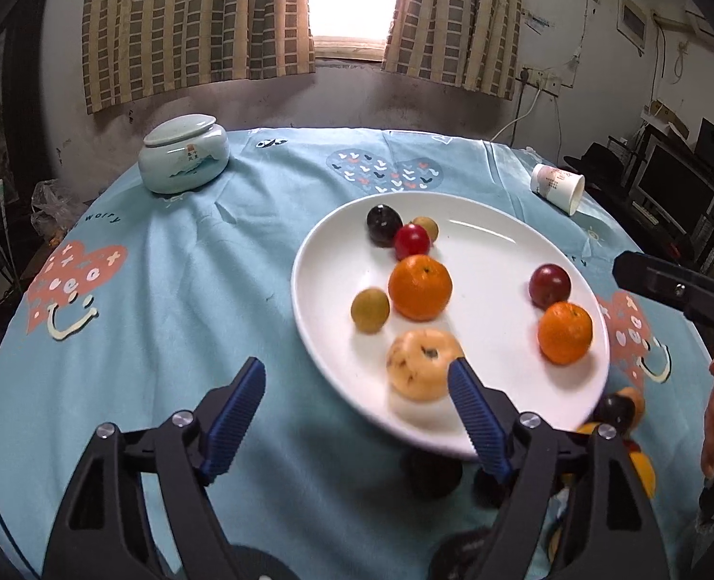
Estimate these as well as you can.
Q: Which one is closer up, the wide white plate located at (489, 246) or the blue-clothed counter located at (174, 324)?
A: blue-clothed counter
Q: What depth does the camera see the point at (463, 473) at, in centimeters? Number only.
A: 13.6
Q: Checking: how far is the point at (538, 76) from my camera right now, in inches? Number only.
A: 29.3
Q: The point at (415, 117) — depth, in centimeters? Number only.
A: 89.8
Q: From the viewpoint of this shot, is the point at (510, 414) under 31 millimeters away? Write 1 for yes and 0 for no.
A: 0
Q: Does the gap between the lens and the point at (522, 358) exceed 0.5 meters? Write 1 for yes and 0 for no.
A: 0
